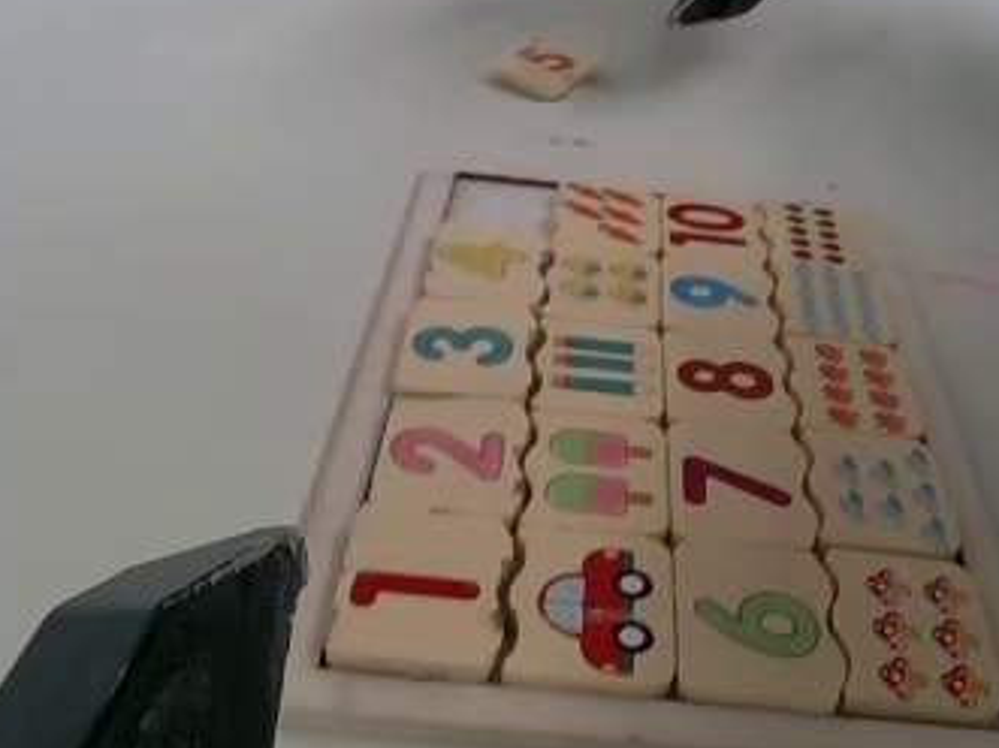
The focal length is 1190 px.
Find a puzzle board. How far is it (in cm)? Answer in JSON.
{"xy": [647, 502], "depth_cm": 22.5}
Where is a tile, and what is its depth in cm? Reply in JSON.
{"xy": [909, 619], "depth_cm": 20.8}
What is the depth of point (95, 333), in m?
0.25
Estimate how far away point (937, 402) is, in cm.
27.1
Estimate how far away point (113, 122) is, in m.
0.33
